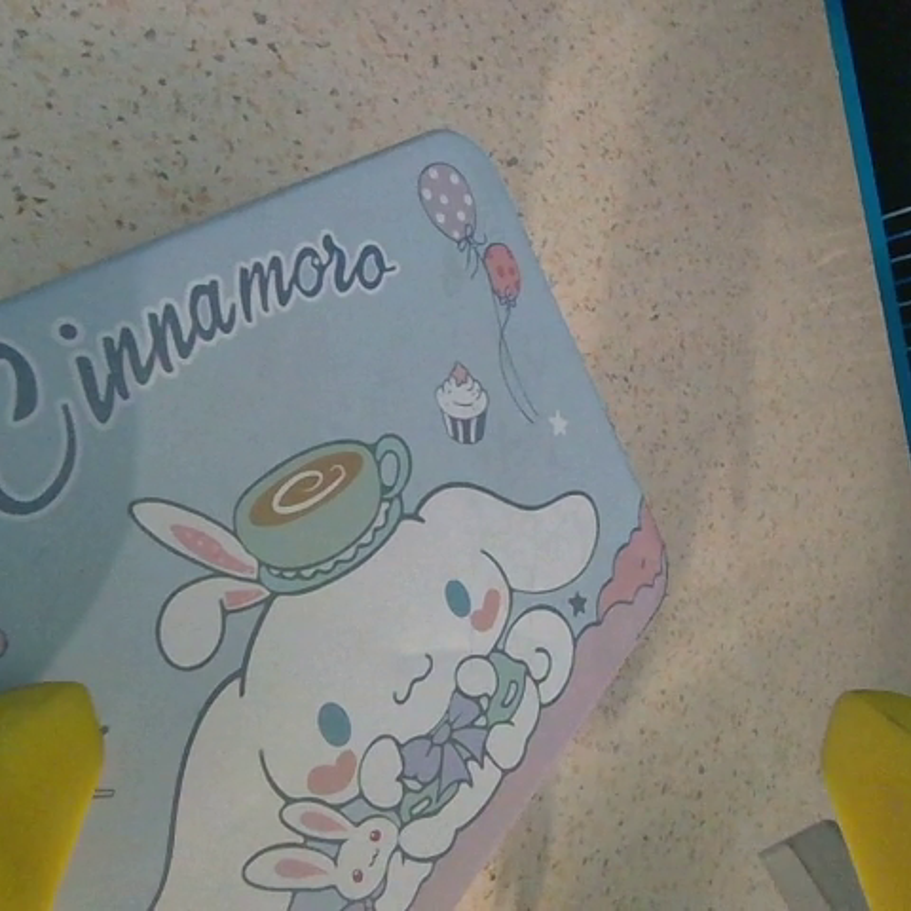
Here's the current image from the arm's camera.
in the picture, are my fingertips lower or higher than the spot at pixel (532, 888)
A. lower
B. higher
B. higher
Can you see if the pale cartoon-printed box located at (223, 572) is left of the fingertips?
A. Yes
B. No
A. Yes
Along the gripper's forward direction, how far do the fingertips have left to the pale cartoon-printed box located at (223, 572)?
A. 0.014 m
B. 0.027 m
B. 0.027 m
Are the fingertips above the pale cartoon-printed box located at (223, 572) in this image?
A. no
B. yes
A. no
